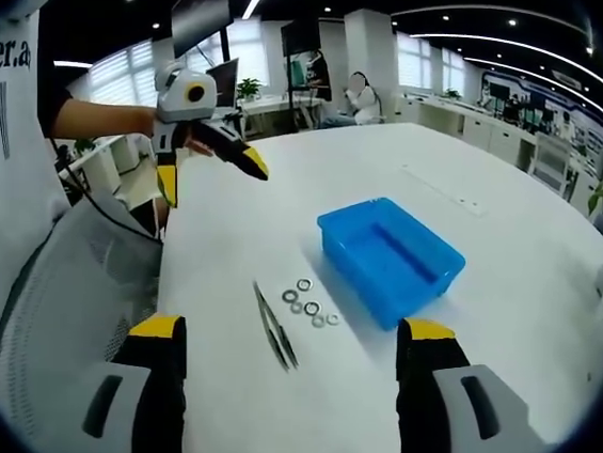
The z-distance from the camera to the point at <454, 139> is 32.6 inches.
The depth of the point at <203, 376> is 6.9 inches.
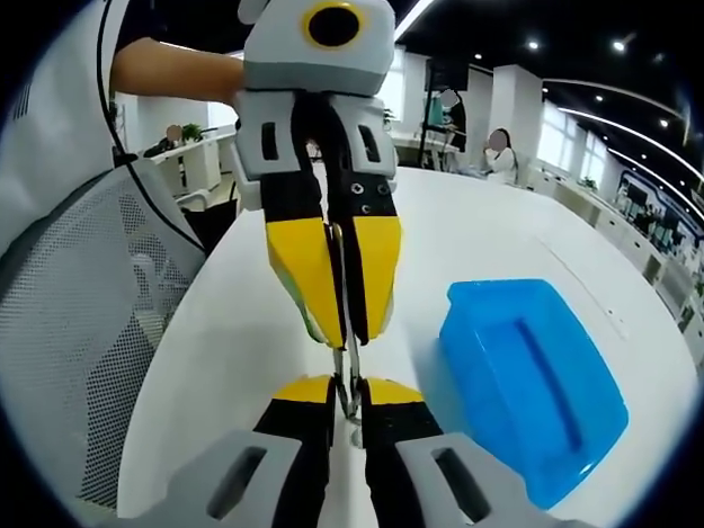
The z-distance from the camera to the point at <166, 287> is 8.1 inches.
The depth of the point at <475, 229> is 14.7 inches.
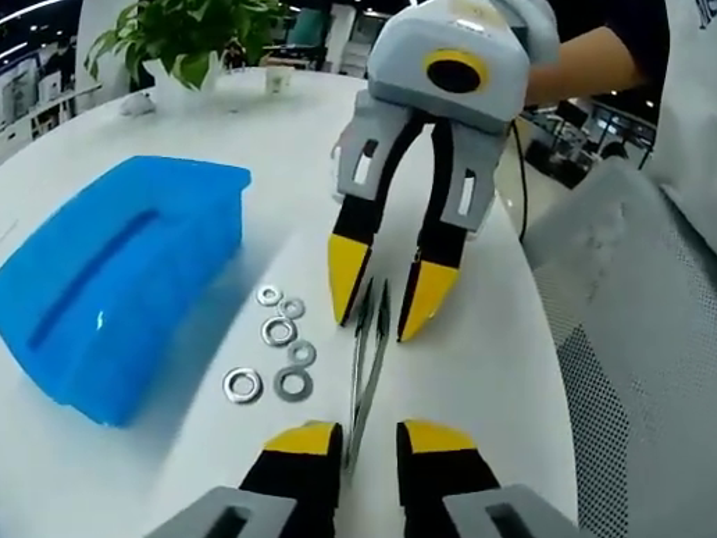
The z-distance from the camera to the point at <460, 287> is 8.3 inches.
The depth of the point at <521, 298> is 8.6 inches.
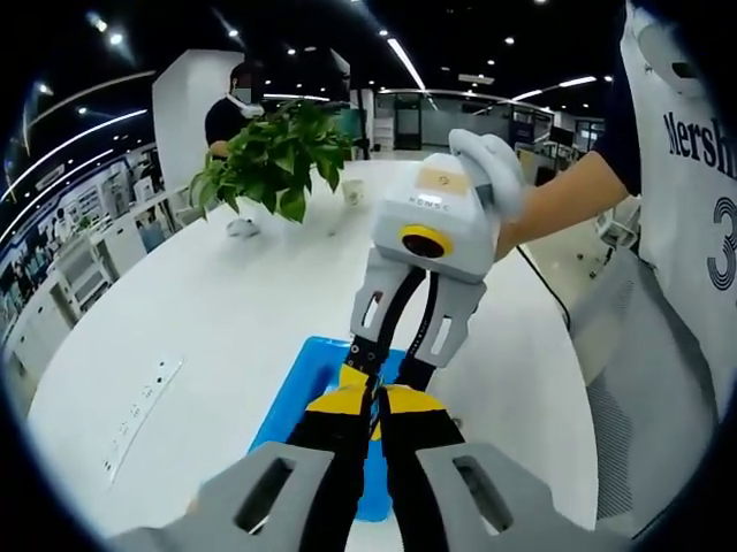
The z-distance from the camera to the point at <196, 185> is 16.4 inches.
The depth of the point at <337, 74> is 50.6 inches.
